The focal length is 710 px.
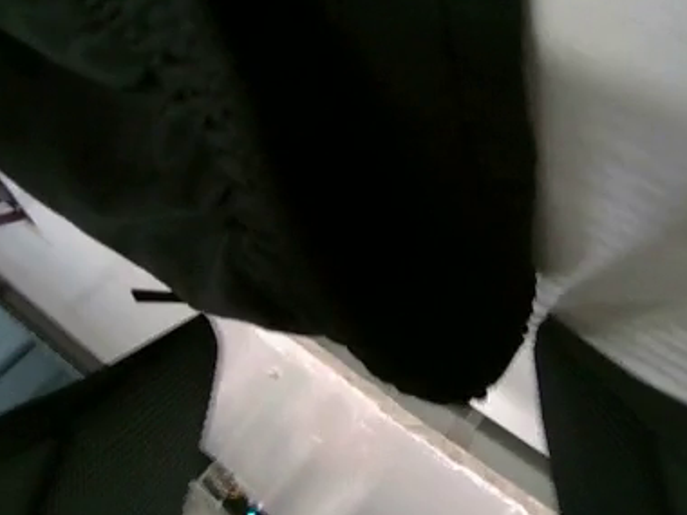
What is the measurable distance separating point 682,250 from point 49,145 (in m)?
0.14

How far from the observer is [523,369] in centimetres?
16.6

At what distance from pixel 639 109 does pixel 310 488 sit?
0.37 m

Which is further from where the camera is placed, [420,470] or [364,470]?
[364,470]

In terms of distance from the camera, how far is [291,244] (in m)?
0.13

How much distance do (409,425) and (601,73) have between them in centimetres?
17.6

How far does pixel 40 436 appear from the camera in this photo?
8.6cm

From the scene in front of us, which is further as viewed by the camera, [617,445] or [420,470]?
[420,470]

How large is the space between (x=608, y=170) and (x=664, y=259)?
18mm

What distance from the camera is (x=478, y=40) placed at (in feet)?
0.31

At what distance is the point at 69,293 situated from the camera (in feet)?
1.70

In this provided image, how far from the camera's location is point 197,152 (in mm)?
145

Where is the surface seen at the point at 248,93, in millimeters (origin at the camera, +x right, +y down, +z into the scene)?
(-15, -26, 114)

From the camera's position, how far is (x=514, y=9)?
88 millimetres

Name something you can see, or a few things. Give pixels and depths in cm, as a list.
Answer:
- shorts (369,201): 12.3 cm

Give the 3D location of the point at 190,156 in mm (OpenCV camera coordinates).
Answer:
(-31, -21, 147)

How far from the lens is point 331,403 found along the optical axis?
28.5cm

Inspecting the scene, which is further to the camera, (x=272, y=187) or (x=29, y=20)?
(x=29, y=20)
